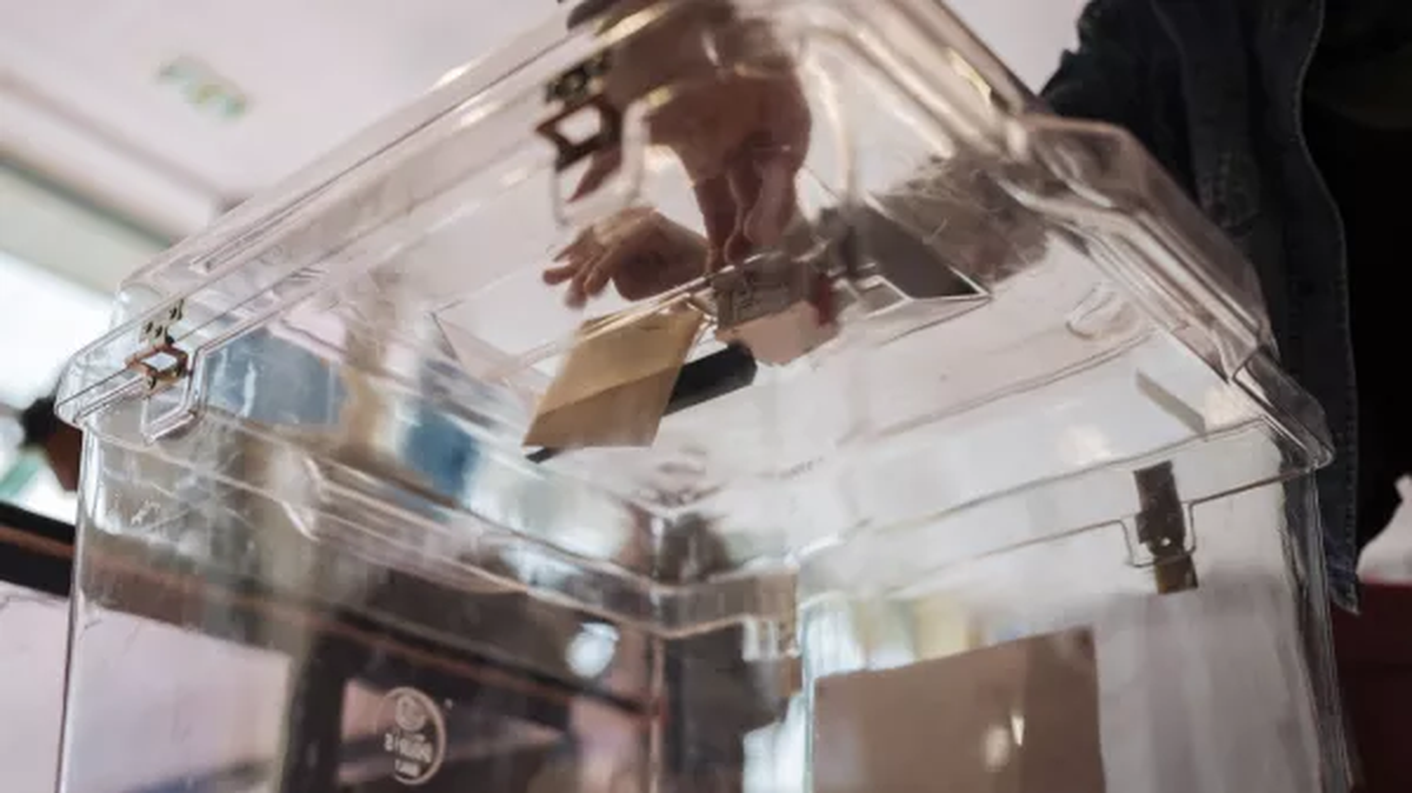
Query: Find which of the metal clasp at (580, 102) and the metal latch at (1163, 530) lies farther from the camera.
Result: The metal latch
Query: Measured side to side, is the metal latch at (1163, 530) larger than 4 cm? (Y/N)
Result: N
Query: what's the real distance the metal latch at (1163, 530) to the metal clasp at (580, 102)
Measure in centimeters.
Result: Approximately 34.9 cm
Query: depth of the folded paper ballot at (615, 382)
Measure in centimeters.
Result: Approximately 97.7 cm
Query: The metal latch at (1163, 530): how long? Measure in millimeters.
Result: Approximately 59 mm
